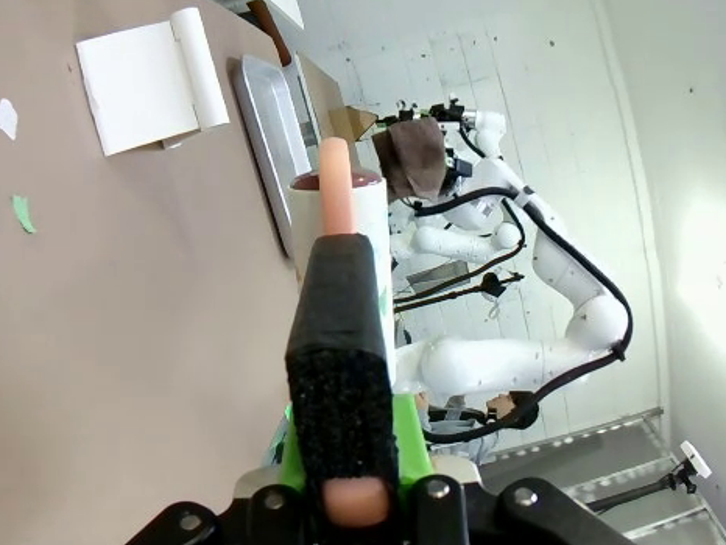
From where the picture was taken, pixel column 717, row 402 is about 304.6 cm away.
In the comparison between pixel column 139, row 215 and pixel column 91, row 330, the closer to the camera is pixel column 91, row 330.
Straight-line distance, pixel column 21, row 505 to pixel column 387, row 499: 25.4 cm.
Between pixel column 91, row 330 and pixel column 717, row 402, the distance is 372.5 cm.
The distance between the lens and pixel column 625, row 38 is 325.4 cm.
